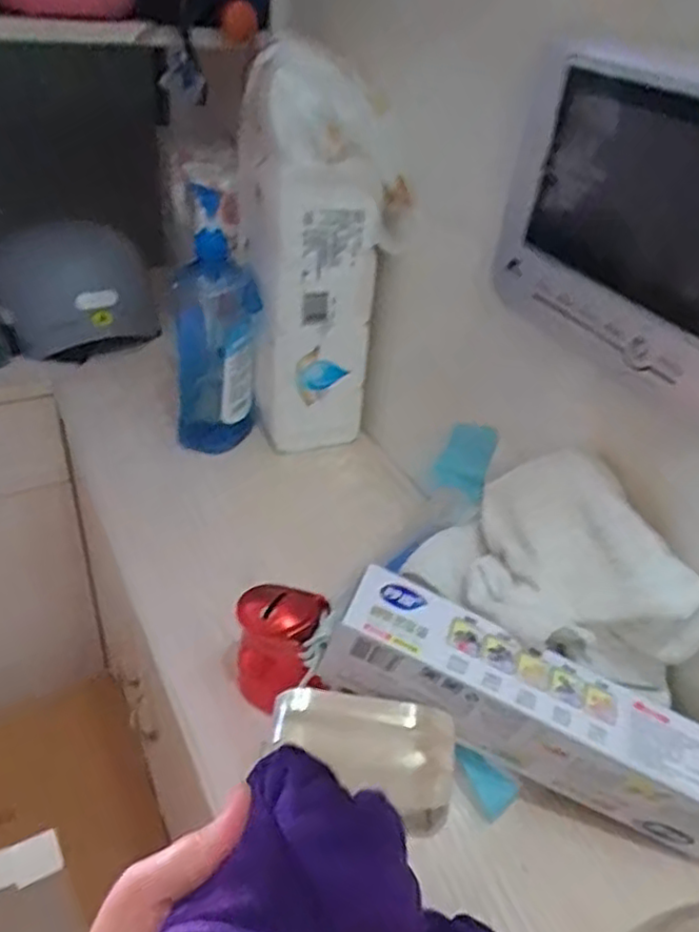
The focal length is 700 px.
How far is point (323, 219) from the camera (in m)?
0.693
